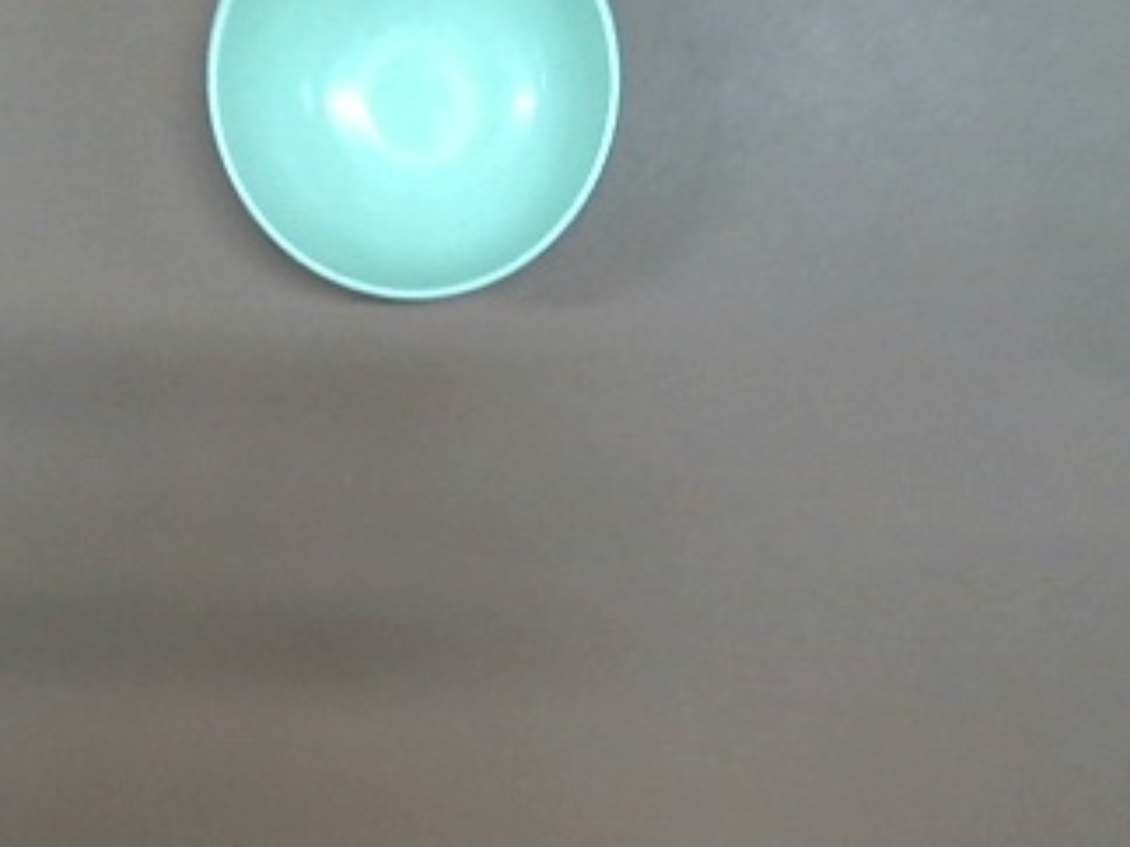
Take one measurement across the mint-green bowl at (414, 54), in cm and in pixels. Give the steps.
True size: about 13.9 cm
Edges: (208, 78), (617, 78)
Size in the image = 617 - 208 = 409 px
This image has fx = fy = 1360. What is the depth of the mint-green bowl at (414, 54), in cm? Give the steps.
Distance = focal length * true size / size in the image = 1360 * 13.9 / 409 = 46.2 cm
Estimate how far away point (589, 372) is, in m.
0.517
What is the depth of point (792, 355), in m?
0.509
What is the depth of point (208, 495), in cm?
54.3
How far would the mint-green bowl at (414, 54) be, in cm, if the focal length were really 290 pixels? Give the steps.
Distance = focal length * true size / size in the image = 290 * 13.9 / 409 = 9.9 cm
